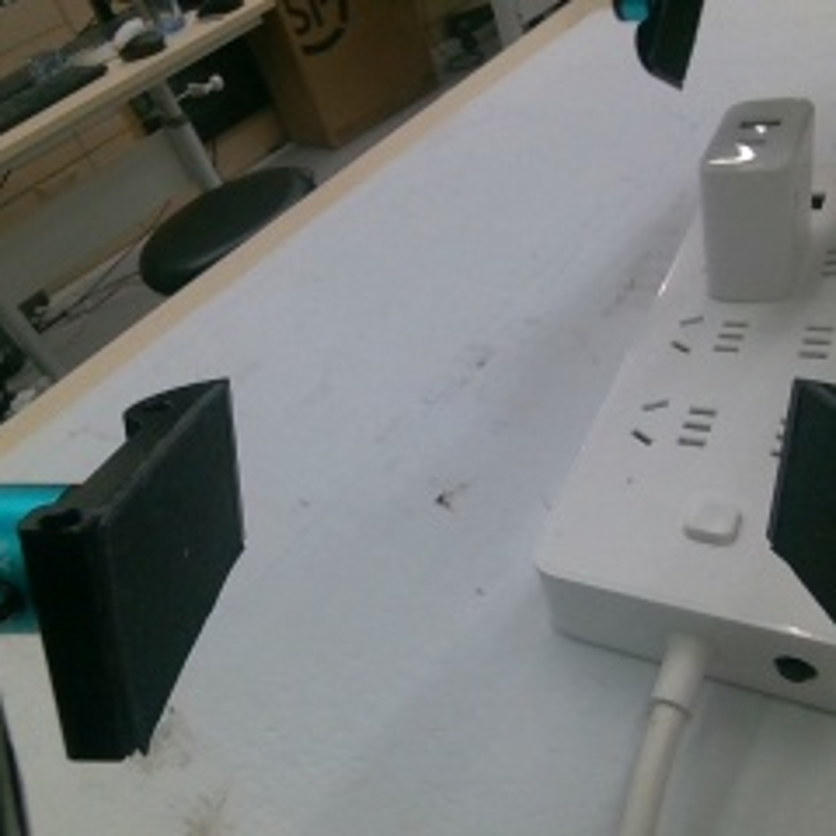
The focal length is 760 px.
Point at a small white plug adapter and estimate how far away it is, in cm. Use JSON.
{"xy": [761, 155], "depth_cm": 22.5}
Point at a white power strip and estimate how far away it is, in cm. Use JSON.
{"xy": [656, 562], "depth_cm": 19.0}
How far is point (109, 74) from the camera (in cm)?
134.5
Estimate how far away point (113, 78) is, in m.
1.328
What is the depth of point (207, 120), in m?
2.544
